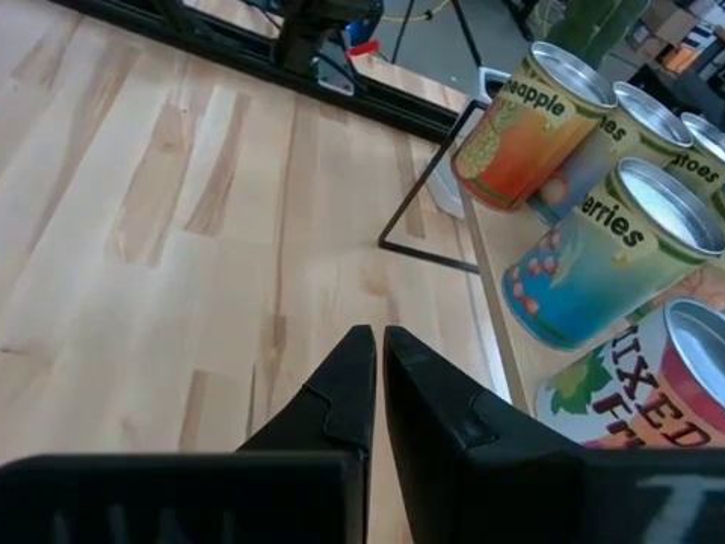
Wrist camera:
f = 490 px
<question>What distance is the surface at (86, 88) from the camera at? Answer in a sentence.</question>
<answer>It's 47.5 cm away.</answer>
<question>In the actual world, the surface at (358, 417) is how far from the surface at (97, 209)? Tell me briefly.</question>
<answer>roughly 40.1 cm</answer>
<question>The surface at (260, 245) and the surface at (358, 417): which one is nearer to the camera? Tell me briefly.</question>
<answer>The surface at (358, 417).</answer>
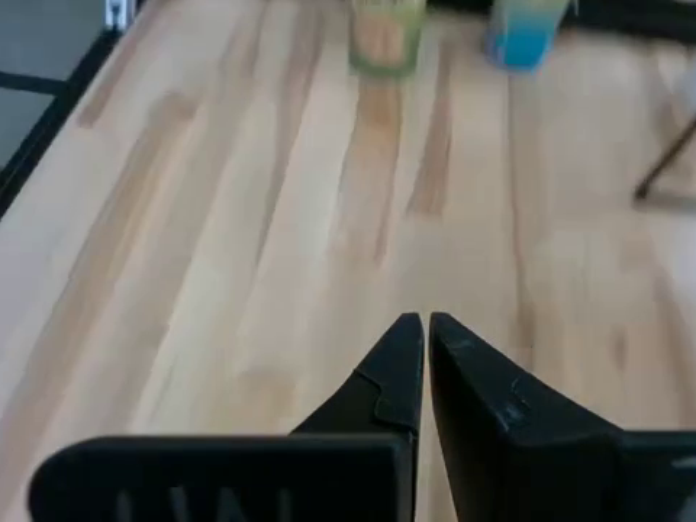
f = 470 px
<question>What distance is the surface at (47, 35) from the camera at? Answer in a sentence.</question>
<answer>It's 167.3 cm away.</answer>
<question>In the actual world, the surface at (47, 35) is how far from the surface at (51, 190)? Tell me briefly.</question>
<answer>roughly 167.8 cm</answer>
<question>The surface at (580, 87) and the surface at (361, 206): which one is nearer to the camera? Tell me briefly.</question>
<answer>The surface at (361, 206).</answer>
